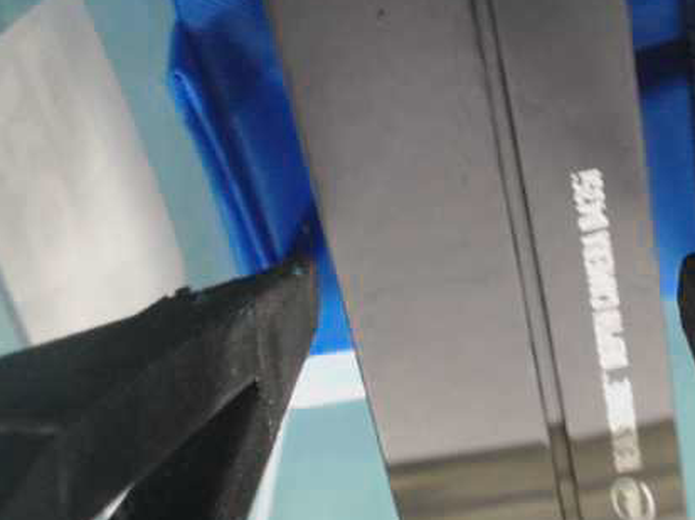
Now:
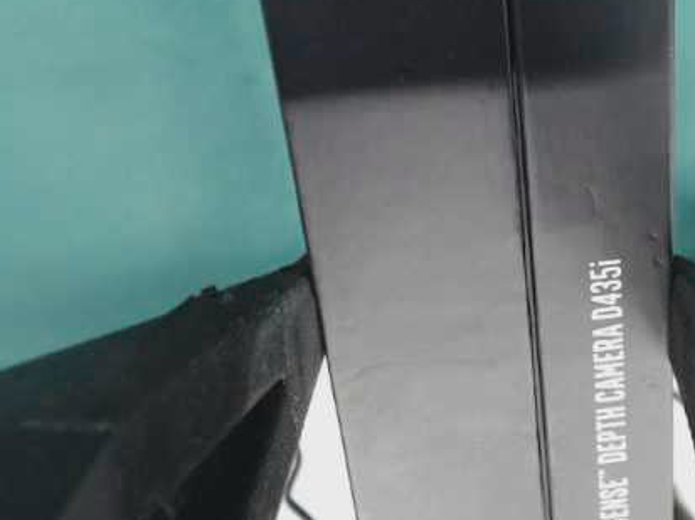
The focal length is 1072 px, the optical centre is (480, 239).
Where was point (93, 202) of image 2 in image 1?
out of view
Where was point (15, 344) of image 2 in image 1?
out of view
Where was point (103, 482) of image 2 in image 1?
on the gripper
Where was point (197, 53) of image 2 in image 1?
out of view
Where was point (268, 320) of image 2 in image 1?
on the gripper
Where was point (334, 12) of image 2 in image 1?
out of view
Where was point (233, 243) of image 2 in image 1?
out of view
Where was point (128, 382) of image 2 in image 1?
on the gripper
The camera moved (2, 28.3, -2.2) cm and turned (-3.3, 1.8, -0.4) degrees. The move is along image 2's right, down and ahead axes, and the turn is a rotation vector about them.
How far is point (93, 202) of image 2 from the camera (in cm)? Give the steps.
In image 1: out of view, so can't triangulate
Depth by eye ≈ 48.4 cm
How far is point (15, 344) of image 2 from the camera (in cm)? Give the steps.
In image 1: out of view, so can't triangulate
Depth by eye ≈ 52.4 cm
